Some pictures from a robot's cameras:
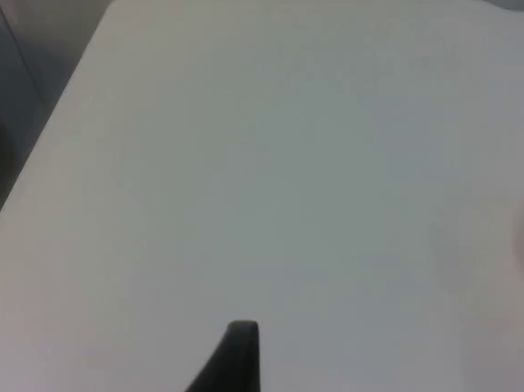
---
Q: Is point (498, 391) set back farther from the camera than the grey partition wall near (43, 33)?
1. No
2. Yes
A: 1.
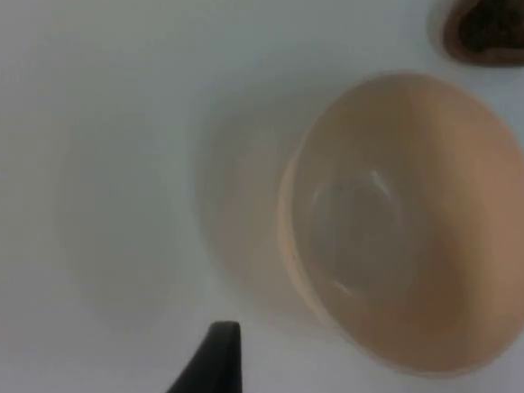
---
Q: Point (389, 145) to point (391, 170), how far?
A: 1.6 centimetres.
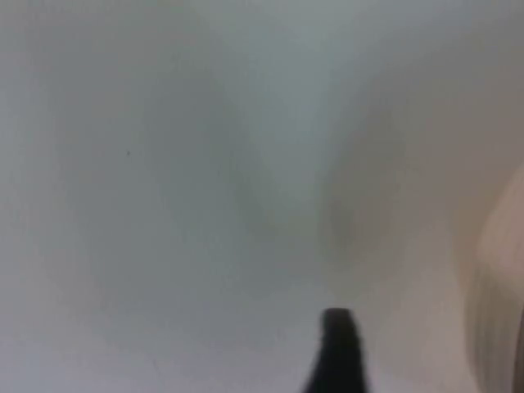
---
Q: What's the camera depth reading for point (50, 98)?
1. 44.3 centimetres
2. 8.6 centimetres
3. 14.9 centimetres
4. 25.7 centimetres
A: 3.
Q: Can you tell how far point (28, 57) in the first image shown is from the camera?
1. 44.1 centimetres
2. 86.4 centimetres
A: 2.
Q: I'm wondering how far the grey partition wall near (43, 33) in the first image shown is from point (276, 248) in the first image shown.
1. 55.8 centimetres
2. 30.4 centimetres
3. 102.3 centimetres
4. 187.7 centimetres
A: 1.
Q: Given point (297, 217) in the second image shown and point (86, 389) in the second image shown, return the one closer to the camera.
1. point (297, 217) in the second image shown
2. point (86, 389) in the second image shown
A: 2.
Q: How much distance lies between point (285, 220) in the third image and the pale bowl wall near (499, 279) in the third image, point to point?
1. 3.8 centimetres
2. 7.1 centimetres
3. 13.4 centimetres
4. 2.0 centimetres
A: 2.
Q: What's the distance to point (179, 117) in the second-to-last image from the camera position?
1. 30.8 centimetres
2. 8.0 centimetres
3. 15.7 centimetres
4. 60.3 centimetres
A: 1.
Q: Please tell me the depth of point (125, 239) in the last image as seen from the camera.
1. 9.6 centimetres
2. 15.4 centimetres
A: 2.
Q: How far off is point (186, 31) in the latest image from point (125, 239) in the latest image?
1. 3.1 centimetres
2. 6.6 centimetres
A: 2.
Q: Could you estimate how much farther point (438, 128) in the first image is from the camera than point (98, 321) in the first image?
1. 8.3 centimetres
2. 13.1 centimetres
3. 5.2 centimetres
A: 2.
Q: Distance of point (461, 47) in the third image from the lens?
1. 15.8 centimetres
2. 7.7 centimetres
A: 1.
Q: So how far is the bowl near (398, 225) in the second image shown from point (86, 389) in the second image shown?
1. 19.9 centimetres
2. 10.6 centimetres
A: 1.
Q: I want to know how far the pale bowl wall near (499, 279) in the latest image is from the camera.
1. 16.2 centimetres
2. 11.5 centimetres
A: 1.
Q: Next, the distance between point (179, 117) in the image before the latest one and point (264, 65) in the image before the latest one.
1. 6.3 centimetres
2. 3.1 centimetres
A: 1.
